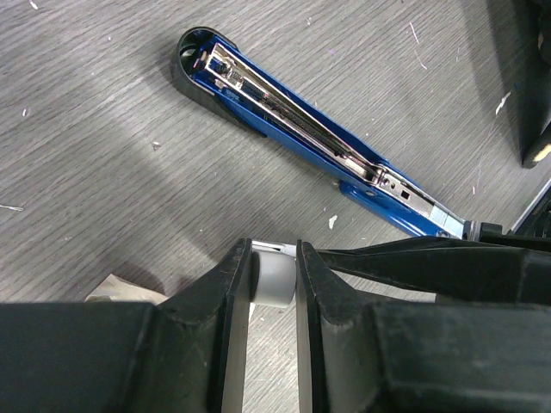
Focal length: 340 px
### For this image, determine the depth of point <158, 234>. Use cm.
17.8 centimetres

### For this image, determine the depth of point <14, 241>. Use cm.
14.5 centimetres

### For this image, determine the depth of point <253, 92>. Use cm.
16.6 centimetres

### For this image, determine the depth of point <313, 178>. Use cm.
22.5 centimetres

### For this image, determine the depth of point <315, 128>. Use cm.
18.8 centimetres

